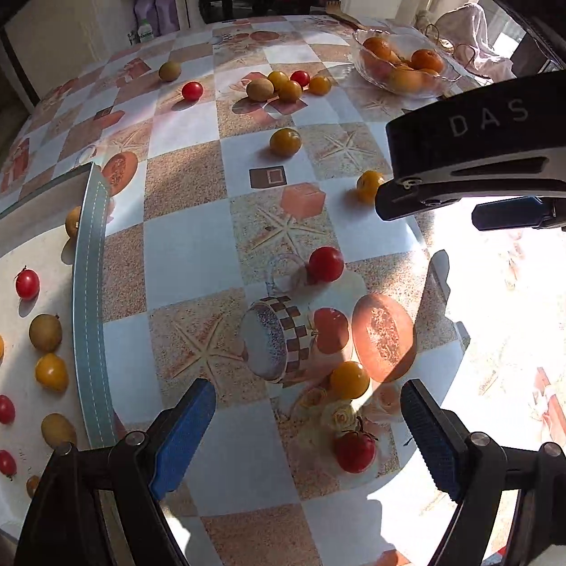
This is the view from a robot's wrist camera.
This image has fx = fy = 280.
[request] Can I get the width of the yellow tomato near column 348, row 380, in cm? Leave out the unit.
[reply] 2.0
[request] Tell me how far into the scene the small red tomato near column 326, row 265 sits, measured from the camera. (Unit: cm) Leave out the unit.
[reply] 15.3
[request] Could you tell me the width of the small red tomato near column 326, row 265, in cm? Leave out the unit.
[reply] 2.0
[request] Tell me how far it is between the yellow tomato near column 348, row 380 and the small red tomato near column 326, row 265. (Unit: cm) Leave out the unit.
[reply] 6.4
